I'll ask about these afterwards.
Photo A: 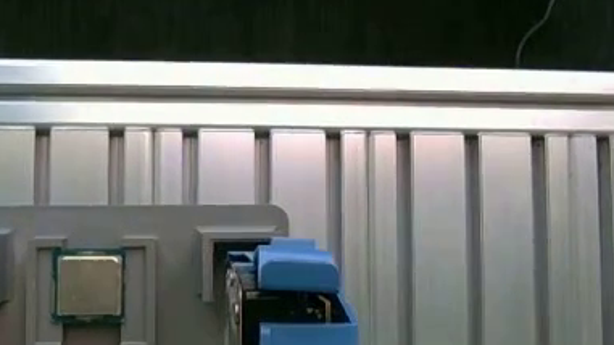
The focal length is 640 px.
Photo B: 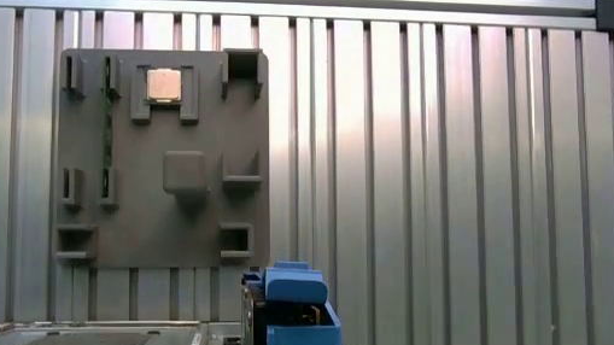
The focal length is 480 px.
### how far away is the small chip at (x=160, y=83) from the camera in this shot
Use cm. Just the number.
45.9

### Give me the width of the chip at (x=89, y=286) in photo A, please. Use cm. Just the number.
3.3

